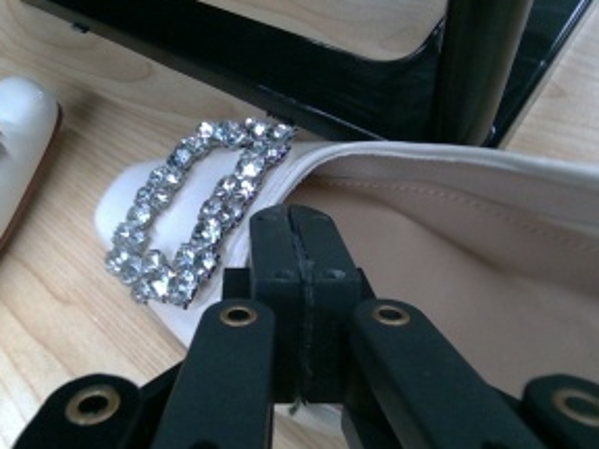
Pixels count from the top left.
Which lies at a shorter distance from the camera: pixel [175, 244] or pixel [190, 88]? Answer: Pixel [175, 244].
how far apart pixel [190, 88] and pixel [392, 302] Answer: 5.7 in.
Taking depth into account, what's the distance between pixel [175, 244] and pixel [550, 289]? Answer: 3.9 in.
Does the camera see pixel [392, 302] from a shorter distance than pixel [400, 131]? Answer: Yes.
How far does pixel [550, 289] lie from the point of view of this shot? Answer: 4.3 in.
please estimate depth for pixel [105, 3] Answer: 8.0 in.
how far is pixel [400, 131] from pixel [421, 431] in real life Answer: 4.2 in.
